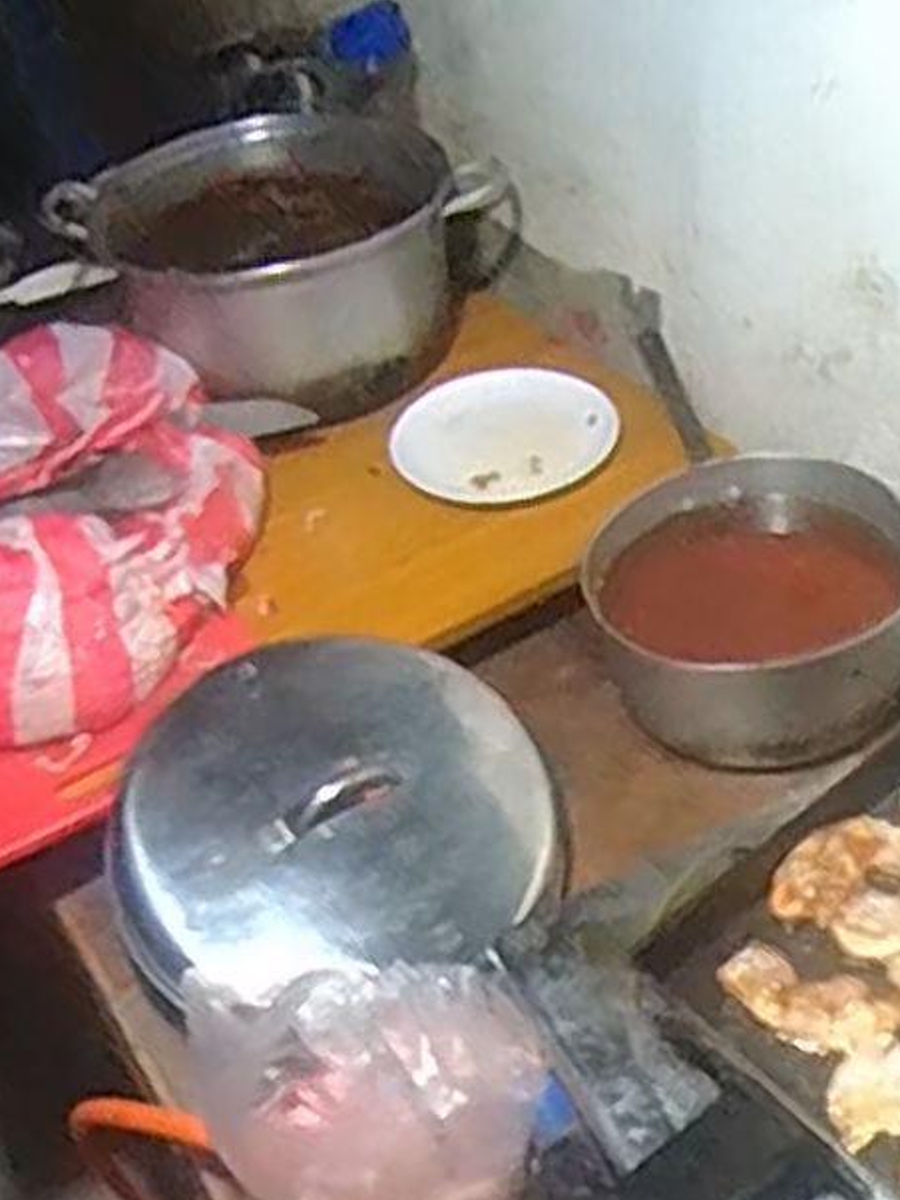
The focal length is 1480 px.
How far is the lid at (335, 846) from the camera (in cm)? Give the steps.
Edges: (105, 837), (566, 834)
Physical span ≈ 29.7 cm
Span in pixels = sqrt((566 - 105)^2 + (837 - 834)^2) = 461 px
Depth = focal length * physical span / span in pixels = 1480 * 29.7 / 461 = 95.3 cm
